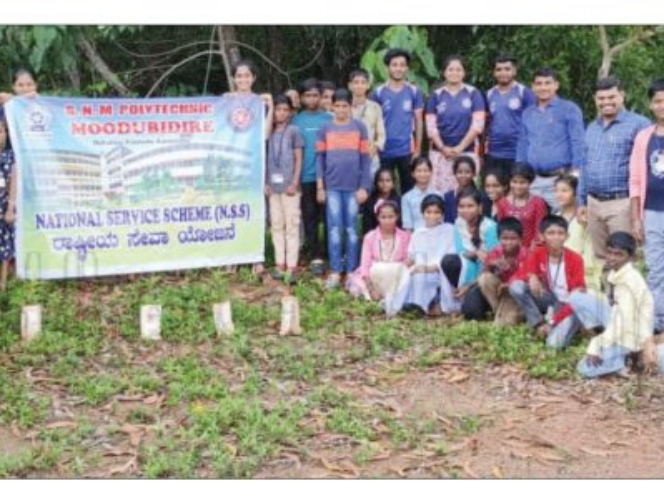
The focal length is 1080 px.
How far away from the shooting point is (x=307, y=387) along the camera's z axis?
19.2 feet

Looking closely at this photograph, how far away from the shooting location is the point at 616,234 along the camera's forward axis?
20.0 feet

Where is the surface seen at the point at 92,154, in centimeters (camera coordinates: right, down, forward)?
(-179, -71, 801)

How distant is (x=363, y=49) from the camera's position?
1103cm

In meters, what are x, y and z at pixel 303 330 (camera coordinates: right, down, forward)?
(-0.18, 0.53, 6.99)

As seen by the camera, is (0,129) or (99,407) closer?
(99,407)

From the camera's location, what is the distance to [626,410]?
5.48 m

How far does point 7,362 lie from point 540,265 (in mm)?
3254

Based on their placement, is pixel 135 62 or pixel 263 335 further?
pixel 135 62

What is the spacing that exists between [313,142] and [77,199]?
1802mm

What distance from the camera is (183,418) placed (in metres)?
5.28

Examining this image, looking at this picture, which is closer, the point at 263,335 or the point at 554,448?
the point at 554,448

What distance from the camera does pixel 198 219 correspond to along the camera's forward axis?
832 cm

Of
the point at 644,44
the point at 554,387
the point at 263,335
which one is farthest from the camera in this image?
the point at 644,44

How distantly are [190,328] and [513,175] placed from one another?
2328 mm

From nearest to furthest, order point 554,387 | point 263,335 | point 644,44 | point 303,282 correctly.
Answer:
point 554,387, point 263,335, point 303,282, point 644,44

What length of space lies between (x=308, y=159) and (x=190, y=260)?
1.22 meters

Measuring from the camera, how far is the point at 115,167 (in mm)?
8079

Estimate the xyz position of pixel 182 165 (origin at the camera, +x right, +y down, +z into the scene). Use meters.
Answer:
(-1.16, -0.64, 8.29)

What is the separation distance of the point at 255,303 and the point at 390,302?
1003mm

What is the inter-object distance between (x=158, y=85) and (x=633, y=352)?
6.42 meters

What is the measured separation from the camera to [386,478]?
15.1 ft

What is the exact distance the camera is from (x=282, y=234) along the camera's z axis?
819 centimetres
